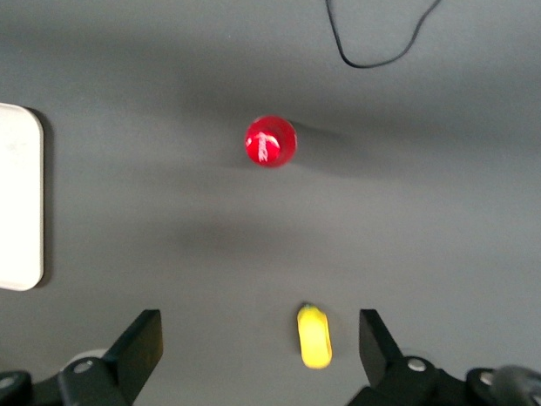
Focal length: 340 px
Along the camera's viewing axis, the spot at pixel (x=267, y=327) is 490mm out.
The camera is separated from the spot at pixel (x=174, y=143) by 442mm.
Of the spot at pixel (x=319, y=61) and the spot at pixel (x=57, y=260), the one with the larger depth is the spot at pixel (x=57, y=260).
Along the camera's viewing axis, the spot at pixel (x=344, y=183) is 437mm out.
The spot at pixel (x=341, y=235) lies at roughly 453mm from the camera.
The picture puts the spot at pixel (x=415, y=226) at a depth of 443mm.
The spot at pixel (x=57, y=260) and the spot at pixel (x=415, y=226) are 508mm apart.
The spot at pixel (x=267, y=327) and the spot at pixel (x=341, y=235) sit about 173mm from each other.
